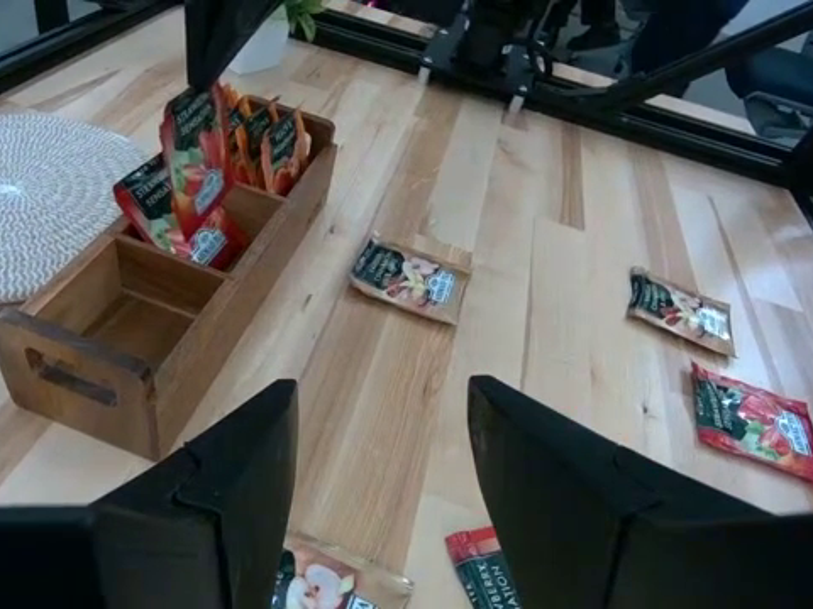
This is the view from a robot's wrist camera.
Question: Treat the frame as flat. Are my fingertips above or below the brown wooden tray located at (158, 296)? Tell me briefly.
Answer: In the frame, the fingertips are below the brown wooden tray located at (158, 296).

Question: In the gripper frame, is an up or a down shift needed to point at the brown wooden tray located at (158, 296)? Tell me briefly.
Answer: Go down.

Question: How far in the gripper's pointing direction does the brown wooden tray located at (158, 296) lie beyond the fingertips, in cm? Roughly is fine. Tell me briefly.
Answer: About 19 centimeters, forward only.

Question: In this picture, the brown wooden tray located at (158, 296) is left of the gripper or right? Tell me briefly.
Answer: My answer: left.

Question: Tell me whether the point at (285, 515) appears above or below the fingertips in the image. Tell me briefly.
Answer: The point at (285, 515) appears below the fingertips in the image.

